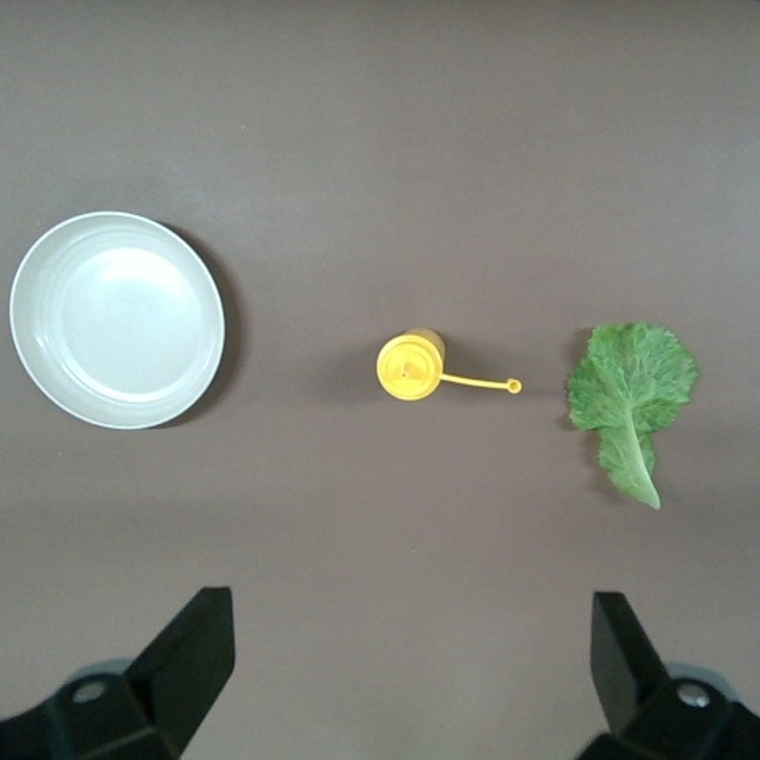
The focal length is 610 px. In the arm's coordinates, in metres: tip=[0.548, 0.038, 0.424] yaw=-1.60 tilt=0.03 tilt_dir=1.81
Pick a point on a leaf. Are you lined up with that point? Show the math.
Leaf: pixel (629, 388)
Where the gripper would land: (455, 390)
Error right in the picture ≈ 0.160 m
Error up in the picture ≈ 0.003 m
Picture right, in the arm's axes = (cos(yaw), sin(yaw)) = (cos(-1.60), sin(-1.60)) = (-0.029, -1.000)
Picture up, in the arm's axes = (-sin(yaw), cos(yaw)) = (1.000, -0.029)
Move = error right · picture right + error up · picture up = 0.160 · (-0.029, -1.000) + 0.003 · (1.000, -0.029) = (-0.002, -0.160) m
Target = tip + move = (0.548, 0.038) + (-0.002, -0.160) = (0.546, -0.122) m
Distance to move = √((-0.002)² + (-0.160)²) = 0.160 m
Lined up (within 0.02 m)? 0.160 ≥ 0.02, so no
